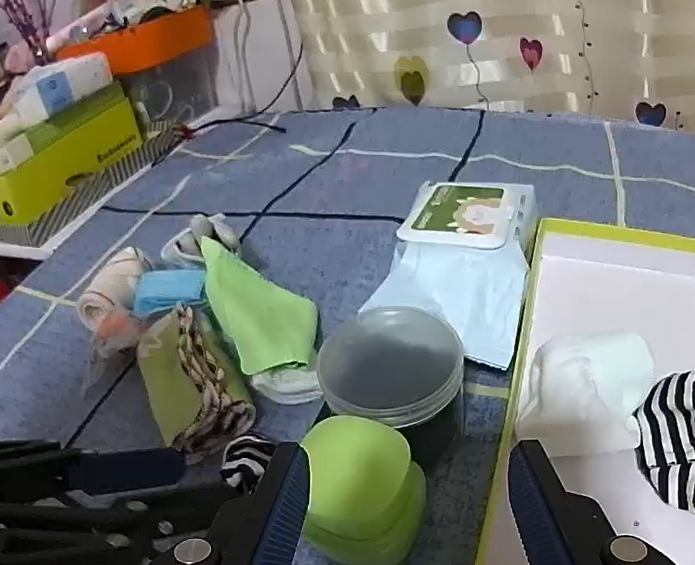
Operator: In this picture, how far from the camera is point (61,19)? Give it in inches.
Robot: About 31.6in from the camera.
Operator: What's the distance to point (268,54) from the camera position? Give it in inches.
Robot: Close to 33.4in.
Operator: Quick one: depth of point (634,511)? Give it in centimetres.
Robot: Close to 19.4cm.
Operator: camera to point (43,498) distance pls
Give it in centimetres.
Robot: It's 18.0cm away.
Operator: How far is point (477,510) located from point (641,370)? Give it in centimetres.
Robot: Looks like 10.7cm.
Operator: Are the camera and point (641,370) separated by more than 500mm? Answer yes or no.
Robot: No
